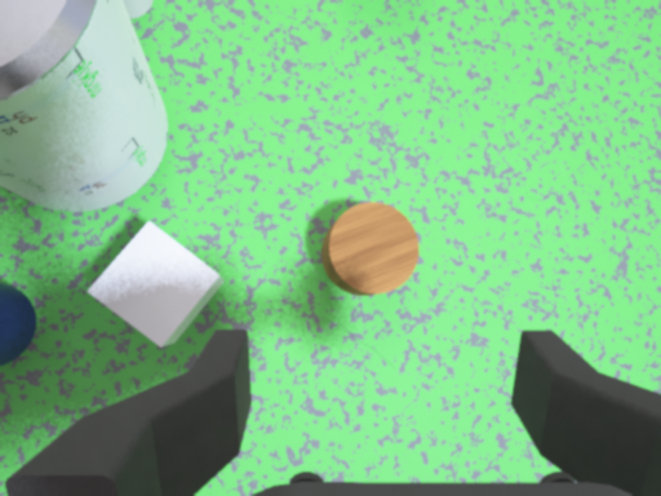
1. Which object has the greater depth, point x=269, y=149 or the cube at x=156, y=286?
point x=269, y=149
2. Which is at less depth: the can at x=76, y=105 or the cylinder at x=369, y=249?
the can
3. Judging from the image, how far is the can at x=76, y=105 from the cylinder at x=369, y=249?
approx. 4.7 inches
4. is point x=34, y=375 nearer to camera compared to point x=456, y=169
yes
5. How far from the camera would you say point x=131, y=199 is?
approx. 8.4 inches
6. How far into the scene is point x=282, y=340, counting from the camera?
approx. 8.5 inches
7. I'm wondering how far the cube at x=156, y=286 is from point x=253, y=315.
approx. 2.0 inches
